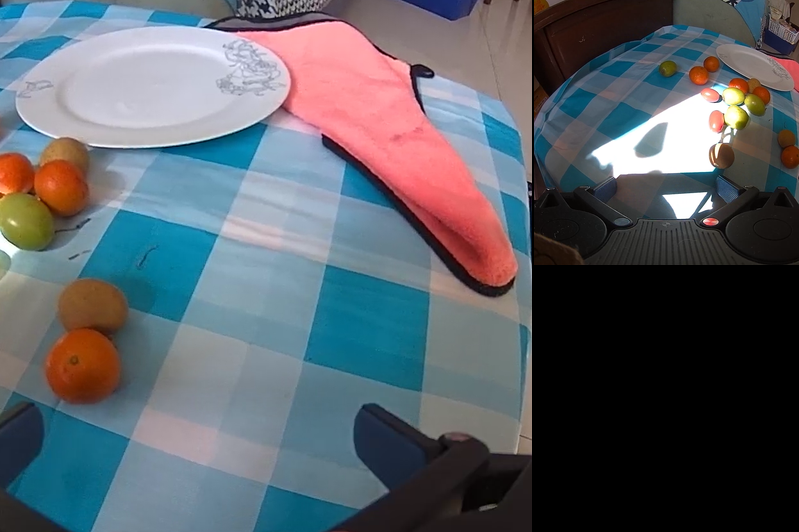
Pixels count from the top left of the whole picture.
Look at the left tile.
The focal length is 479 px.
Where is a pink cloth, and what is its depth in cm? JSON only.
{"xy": [391, 133], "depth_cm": 25.7}
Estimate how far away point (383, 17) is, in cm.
128.4
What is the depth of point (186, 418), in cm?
17.9
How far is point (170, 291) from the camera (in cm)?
21.4
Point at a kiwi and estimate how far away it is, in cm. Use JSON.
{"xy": [93, 304], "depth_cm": 18.4}
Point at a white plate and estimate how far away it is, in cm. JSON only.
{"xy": [155, 85], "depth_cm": 32.2}
